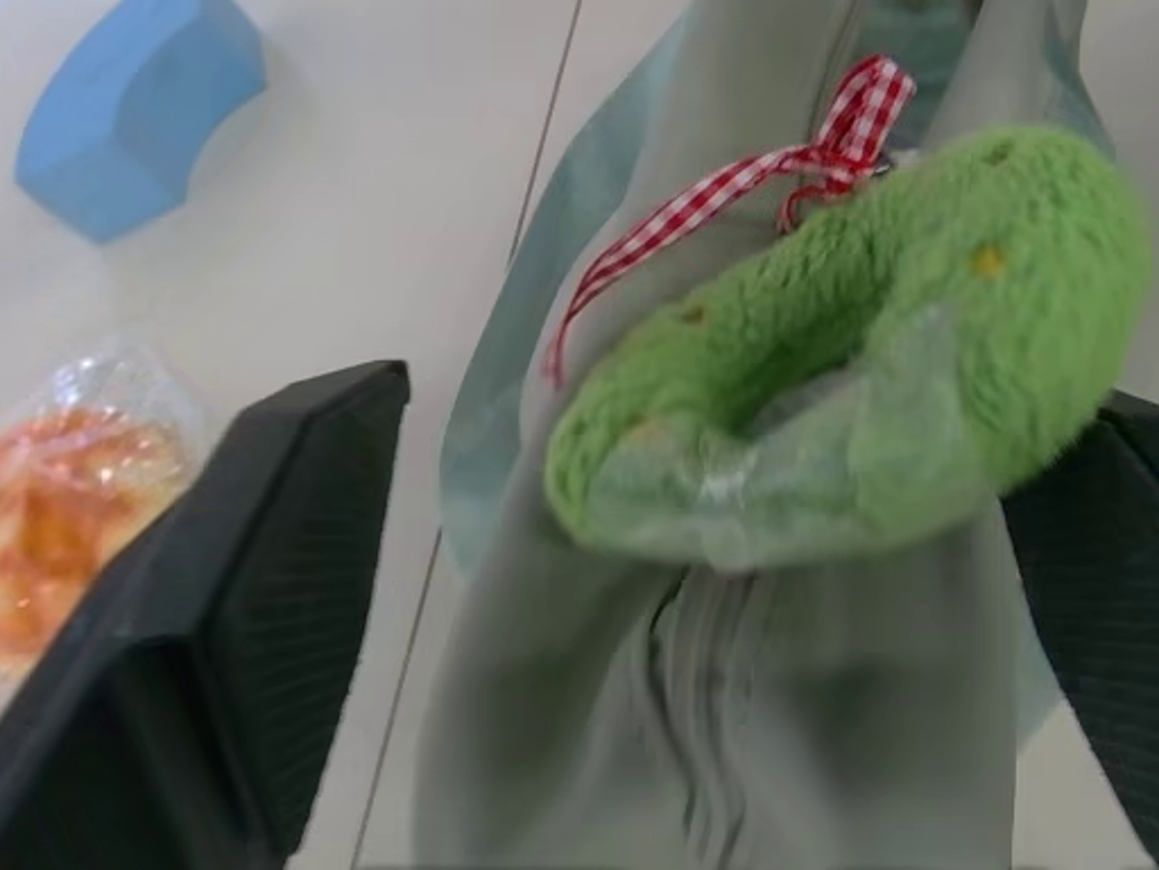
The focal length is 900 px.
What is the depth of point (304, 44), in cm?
45.1
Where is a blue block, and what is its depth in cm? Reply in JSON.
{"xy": [123, 121], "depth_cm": 39.2}
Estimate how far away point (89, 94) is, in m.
0.402
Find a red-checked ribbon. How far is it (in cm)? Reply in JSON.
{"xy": [872, 94], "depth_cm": 11.0}
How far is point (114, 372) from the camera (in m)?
0.376
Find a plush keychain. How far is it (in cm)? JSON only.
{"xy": [958, 302], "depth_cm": 7.2}
